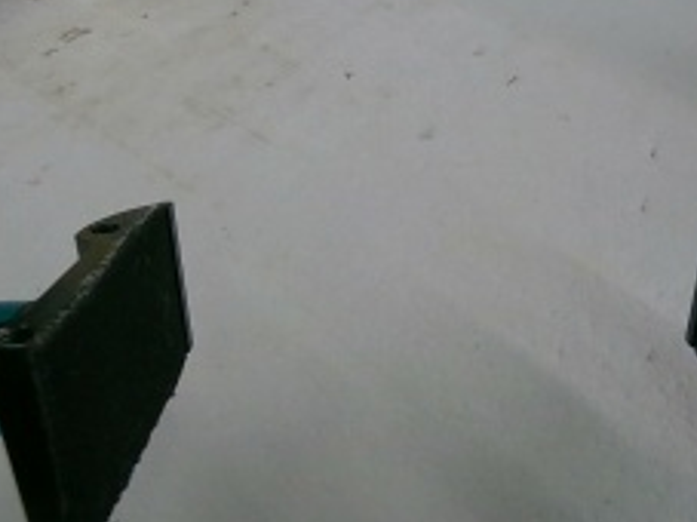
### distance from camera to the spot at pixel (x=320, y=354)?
around 13.0 cm

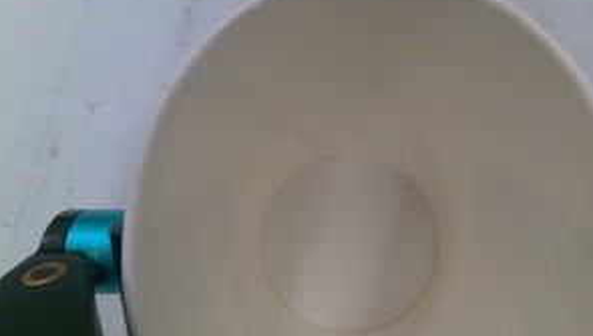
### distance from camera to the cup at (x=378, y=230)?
around 11.6 cm

